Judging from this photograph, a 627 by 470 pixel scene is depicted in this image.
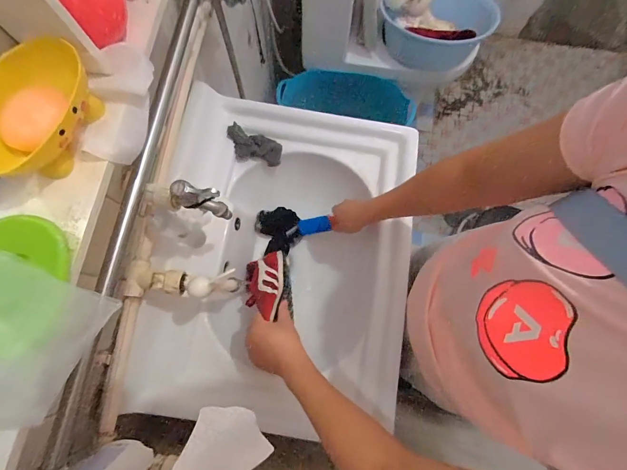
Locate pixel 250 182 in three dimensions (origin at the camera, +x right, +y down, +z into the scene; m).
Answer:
(-0.142, -0.118, 0.722)

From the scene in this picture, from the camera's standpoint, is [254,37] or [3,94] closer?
[3,94]

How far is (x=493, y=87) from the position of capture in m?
1.707

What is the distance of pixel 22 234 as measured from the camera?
0.258m

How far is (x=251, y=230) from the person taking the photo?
0.746 m

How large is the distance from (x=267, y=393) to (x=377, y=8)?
4.032ft

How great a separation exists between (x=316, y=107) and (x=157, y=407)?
1260 millimetres

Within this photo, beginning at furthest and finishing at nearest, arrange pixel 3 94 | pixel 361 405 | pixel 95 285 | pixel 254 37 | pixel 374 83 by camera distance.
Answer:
pixel 374 83, pixel 254 37, pixel 361 405, pixel 95 285, pixel 3 94

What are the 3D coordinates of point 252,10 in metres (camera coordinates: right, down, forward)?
(-0.188, -0.690, 0.986)

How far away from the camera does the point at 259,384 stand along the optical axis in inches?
22.09

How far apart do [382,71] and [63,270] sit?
1.296m

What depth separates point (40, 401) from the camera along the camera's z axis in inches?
9.81

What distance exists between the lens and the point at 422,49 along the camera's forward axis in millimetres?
1136

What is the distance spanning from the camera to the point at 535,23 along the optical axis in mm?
1872

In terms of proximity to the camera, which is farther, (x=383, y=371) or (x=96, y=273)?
(x=383, y=371)

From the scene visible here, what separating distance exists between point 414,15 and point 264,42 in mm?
564

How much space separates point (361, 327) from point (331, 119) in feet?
1.463

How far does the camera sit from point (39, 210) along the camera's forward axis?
0.287m

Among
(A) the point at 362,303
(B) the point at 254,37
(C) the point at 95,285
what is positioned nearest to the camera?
(C) the point at 95,285

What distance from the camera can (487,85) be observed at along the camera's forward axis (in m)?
1.710

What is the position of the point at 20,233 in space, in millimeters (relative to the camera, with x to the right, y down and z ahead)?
(-235, -1, 258)

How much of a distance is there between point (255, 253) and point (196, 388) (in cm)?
31.1

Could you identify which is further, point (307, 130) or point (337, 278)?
point (337, 278)
